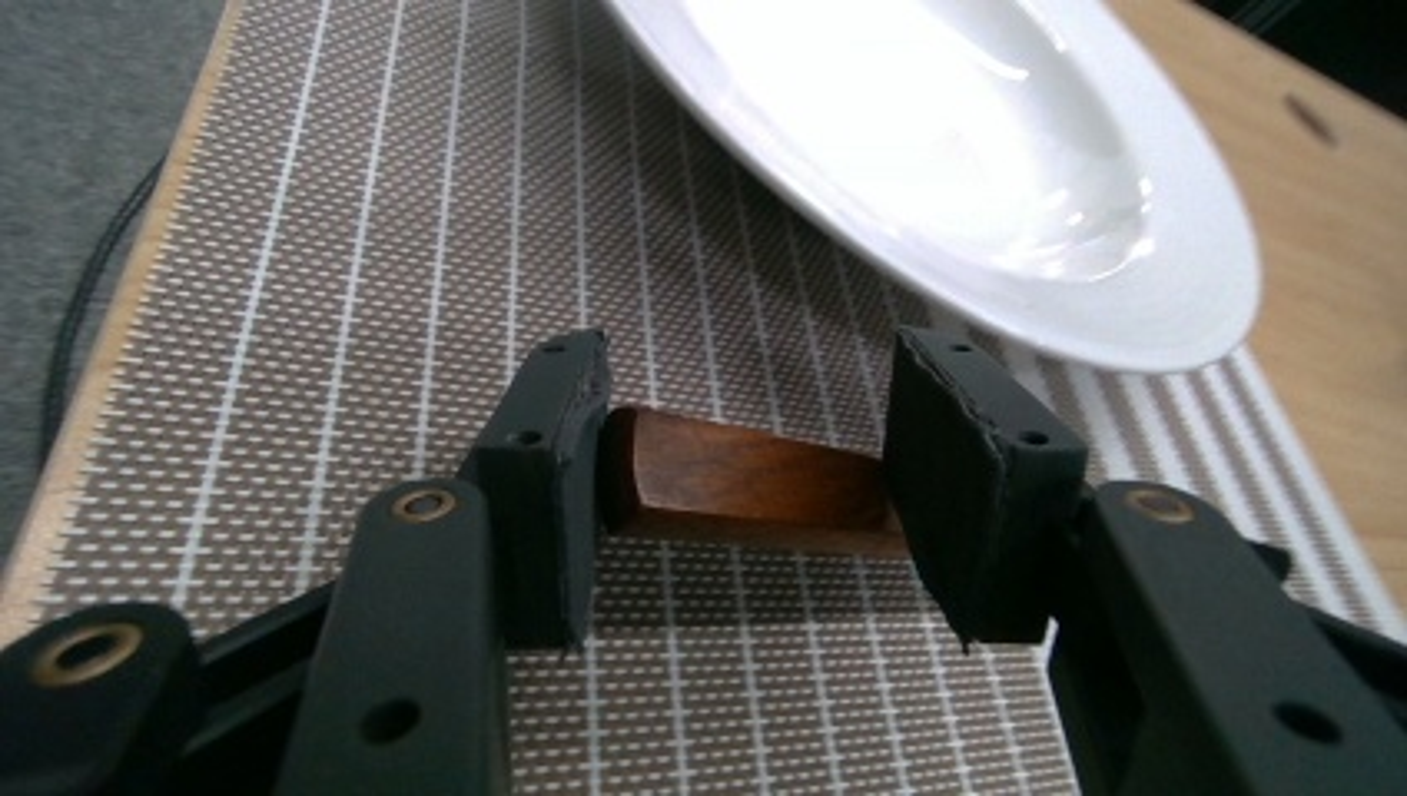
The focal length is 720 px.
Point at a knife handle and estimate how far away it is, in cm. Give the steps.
Location: (748, 482)
Opposite edges: (749, 544), (760, 432)
Size in pixels = √((760 − 749)² + (544 − 432)²) = 113 px
Physical size ≈ 1.6 cm
Depth = focal length × physical size ÷ size in pixels = 720 × 1.6 ÷ 113 = 10.2 cm
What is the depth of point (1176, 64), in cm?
38.6
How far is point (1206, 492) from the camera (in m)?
0.192
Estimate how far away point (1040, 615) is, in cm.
8.1
